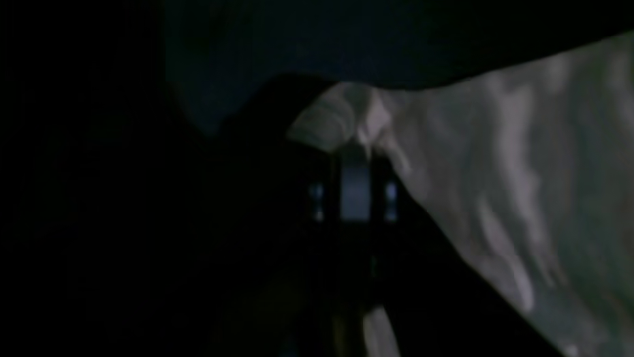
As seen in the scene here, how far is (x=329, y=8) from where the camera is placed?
0.518 feet

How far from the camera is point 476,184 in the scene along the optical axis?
0.161 meters

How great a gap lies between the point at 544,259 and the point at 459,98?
85 mm

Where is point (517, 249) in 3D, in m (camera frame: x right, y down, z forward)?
(0.092, 0.033, 0.161)

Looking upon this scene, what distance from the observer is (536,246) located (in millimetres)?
162

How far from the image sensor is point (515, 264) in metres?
0.161

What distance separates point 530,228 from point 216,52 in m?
0.156

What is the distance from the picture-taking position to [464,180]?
16.1 centimetres

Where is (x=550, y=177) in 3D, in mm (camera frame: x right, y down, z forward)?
(110, -1, 165)

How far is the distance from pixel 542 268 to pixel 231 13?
0.576ft

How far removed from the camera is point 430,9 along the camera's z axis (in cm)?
16.2

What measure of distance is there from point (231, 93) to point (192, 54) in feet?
0.069

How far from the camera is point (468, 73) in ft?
0.532

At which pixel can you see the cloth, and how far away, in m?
(585,188), 0.168 m

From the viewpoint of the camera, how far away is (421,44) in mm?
160
